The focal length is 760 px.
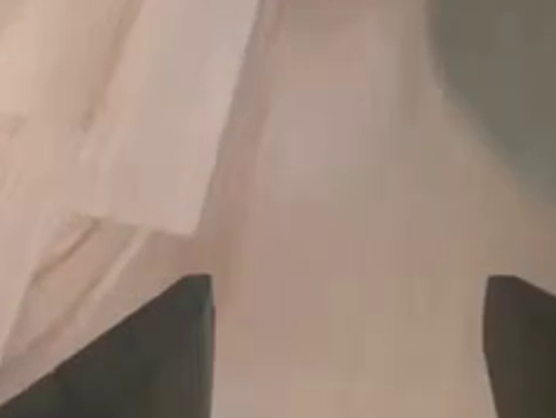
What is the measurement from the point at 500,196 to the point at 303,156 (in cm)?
7.4

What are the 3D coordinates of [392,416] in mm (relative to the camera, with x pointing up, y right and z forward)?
(-63, 35, 232)

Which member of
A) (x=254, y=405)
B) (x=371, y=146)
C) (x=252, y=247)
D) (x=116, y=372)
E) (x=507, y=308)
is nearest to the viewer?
(x=116, y=372)

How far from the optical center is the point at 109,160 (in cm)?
26.8

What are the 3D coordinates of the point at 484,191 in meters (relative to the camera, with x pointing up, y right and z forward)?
(0.007, 0.076, 0.280)

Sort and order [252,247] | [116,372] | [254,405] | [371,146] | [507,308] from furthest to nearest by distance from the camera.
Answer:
1. [371,146]
2. [252,247]
3. [254,405]
4. [507,308]
5. [116,372]

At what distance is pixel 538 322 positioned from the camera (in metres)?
0.089

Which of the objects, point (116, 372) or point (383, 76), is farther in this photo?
point (383, 76)

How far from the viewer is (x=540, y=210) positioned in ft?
0.914

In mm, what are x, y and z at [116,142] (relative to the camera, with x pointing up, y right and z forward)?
(24, -58, 273)

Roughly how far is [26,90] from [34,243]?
0.213 ft

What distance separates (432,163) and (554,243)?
5.2 centimetres

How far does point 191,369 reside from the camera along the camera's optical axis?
0.088 meters

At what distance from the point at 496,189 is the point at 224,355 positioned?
0.119 meters

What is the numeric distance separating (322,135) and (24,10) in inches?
5.09

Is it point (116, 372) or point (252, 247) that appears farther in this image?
point (252, 247)

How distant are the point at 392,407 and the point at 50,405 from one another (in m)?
0.180

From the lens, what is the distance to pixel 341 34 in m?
0.314

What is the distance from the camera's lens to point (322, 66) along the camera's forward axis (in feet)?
0.994

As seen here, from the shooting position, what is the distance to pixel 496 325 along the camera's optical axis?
0.100 metres

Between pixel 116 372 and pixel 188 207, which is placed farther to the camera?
pixel 188 207

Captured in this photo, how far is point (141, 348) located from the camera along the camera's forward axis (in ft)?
0.264

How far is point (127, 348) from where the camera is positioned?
0.264 feet
